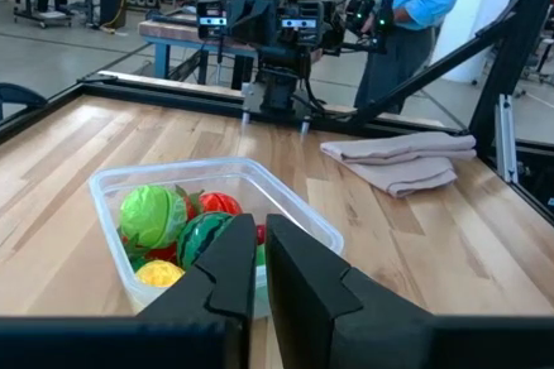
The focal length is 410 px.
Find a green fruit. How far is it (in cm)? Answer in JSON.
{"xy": [208, 224], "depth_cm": 31.7}
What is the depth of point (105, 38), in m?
5.29
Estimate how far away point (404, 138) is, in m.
0.67
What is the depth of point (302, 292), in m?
0.07
